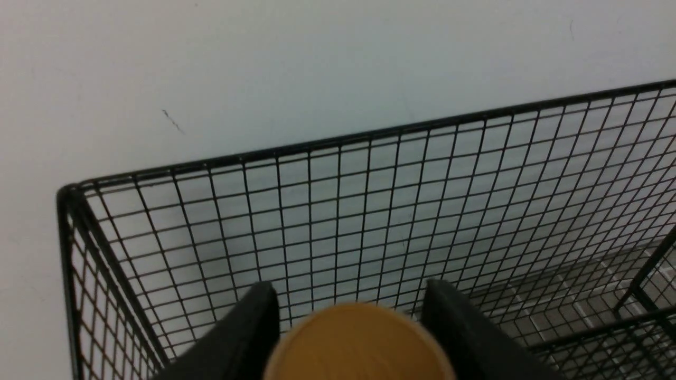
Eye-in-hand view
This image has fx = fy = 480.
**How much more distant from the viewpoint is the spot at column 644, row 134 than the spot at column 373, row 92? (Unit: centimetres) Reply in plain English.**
The spot at column 644, row 134 is farther by 10.8 cm.

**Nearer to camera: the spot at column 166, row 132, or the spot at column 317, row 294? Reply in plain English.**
The spot at column 166, row 132 sits closer.

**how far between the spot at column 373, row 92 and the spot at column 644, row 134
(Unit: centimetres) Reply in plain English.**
Best guess: 23.3 cm.

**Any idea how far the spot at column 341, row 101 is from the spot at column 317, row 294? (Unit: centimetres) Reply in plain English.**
Close to 17.7 cm.

